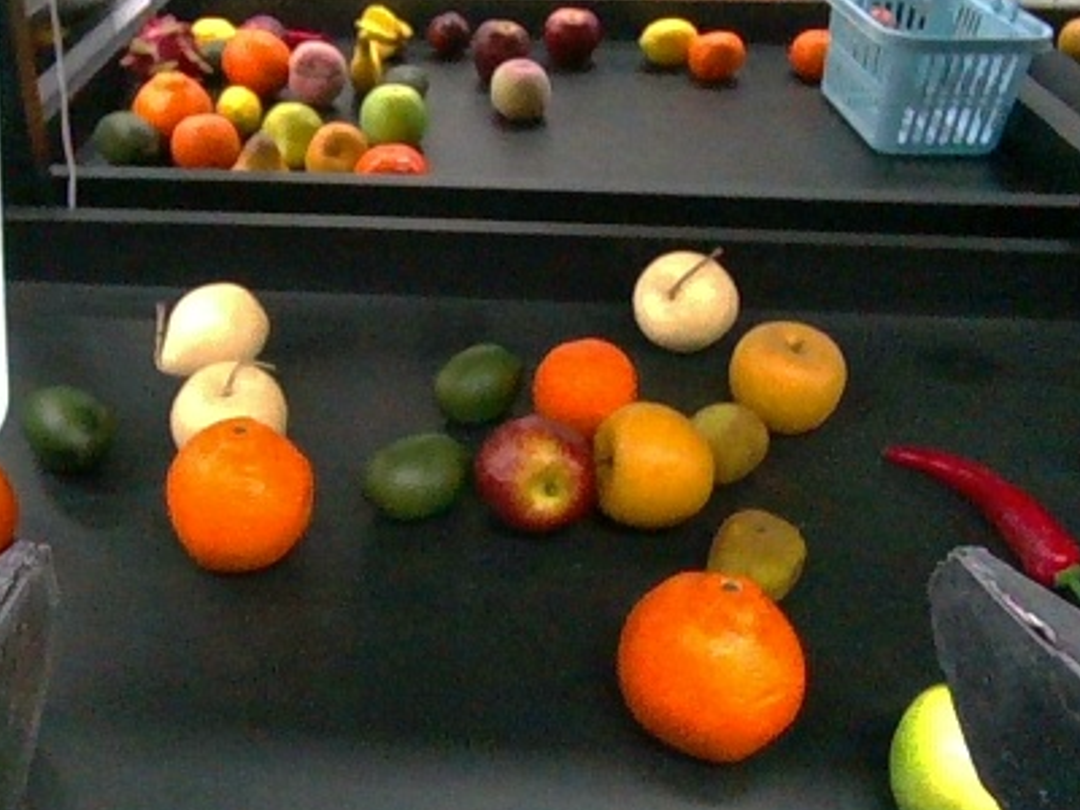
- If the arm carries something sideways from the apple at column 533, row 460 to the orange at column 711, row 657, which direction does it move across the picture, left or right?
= right
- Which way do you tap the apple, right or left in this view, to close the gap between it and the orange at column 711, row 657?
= right
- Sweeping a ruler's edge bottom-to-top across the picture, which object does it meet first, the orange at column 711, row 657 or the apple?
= the orange
